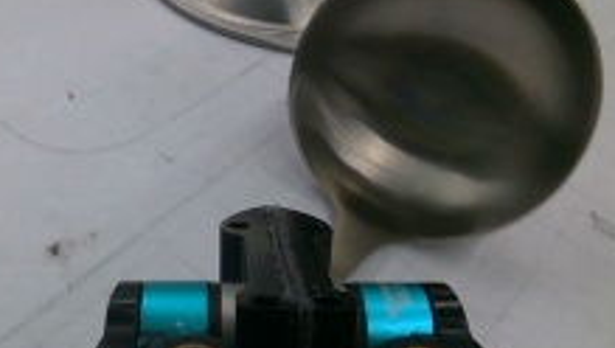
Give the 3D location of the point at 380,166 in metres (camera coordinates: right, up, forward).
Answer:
(0.017, 0.001, 0.154)

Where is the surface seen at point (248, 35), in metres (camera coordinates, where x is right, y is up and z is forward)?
(-0.021, 0.047, 0.211)

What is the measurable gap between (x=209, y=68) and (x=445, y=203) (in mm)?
90

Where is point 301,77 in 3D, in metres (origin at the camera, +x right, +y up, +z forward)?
(-0.002, 0.023, 0.153)

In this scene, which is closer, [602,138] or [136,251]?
[136,251]

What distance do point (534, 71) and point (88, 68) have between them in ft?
0.417

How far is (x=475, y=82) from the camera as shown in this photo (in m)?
0.149

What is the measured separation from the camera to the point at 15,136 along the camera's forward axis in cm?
16.4

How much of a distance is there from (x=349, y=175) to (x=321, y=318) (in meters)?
0.084

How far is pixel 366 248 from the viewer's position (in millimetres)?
158

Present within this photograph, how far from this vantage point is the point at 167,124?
17.8 cm

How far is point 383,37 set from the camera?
5.94 inches

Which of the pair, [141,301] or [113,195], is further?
[113,195]

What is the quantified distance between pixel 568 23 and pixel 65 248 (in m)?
0.124

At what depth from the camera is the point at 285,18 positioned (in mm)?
219

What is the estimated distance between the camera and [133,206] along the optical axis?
15.4 centimetres

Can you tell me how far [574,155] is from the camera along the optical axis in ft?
0.473

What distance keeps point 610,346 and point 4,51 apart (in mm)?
190

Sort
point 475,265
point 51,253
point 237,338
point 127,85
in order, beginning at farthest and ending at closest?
point 127,85 > point 475,265 > point 51,253 > point 237,338

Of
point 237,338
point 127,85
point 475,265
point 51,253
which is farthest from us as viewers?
point 127,85

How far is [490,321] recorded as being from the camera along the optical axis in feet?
0.494

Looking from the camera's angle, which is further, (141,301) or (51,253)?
(51,253)

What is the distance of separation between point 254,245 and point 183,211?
0.076 metres
